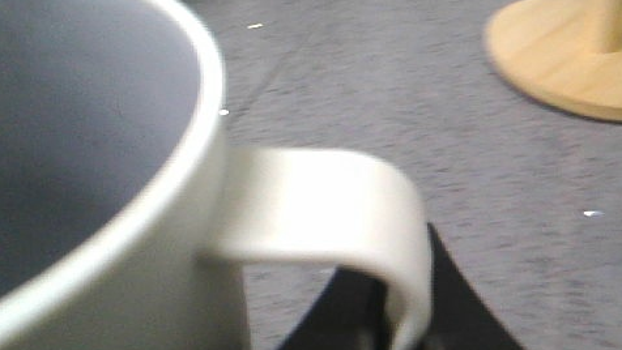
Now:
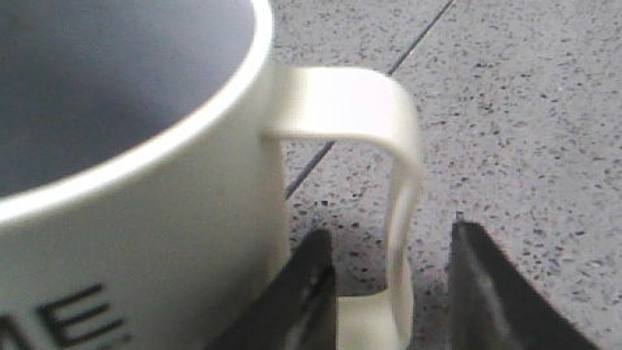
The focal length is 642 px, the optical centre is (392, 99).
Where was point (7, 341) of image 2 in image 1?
out of view
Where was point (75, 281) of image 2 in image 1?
out of view
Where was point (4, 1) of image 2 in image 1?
out of view
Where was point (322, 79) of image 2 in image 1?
moved
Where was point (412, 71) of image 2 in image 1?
hidden
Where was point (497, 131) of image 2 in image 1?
hidden
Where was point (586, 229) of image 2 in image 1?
out of view
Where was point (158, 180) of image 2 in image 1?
moved
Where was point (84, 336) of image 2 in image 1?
moved
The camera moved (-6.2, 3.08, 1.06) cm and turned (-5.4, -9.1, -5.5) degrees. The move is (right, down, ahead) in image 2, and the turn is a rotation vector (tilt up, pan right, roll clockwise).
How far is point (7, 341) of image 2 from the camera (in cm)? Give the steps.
In image 1: out of view, so can't triangulate
Depth: about 8.1 cm
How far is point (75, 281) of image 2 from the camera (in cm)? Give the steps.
In image 1: out of view, so can't triangulate
Depth: about 7.9 cm
